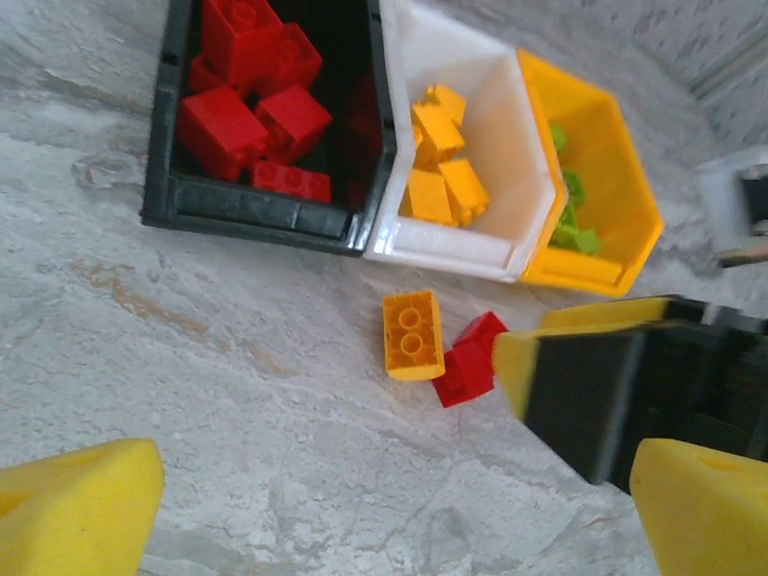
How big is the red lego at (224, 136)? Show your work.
True size ≈ 4.6 cm
Endpoints: (189, 96), (247, 162)
Size in the image = √((247 - 189)² + (162 - 96)²) = 88 px
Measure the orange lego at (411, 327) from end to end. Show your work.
True size ≈ 5.1 cm
Endpoints: (408, 294), (416, 379)
Size in the image = √((416 - 408)² + (379 - 294)²) = 85 px
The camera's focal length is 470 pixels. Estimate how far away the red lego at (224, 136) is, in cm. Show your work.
Distance from the camera = focal length × true size / size in the image = 470 × 4.6 / 88 = 24.6 cm
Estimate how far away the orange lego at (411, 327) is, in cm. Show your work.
Distance from the camera = focal length × true size / size in the image = 470 × 5.1 / 85 = 28.2 cm
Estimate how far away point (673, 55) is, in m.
0.77
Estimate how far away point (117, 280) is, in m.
0.24
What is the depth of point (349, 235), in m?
0.27
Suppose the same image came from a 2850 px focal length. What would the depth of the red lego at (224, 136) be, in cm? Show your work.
Distance from the camera = focal length × true size / size in the image = 2850 × 4.6 / 88 = 149.0 cm
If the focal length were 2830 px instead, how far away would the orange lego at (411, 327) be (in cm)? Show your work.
Distance from the camera = focal length × true size / size in the image = 2830 × 5.1 / 85 = 169.8 cm
